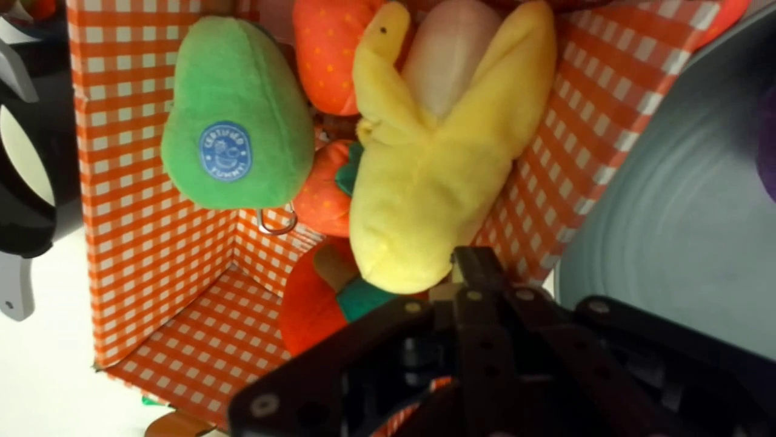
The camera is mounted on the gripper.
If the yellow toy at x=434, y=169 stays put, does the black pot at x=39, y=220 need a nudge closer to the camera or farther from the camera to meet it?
Closer

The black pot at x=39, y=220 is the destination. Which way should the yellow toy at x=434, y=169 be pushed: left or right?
Left

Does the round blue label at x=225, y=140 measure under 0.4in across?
No

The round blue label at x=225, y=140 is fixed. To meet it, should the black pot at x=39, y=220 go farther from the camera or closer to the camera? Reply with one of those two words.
Closer

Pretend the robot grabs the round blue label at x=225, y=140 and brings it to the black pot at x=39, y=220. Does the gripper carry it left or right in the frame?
Left

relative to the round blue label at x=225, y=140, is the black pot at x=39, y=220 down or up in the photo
Down

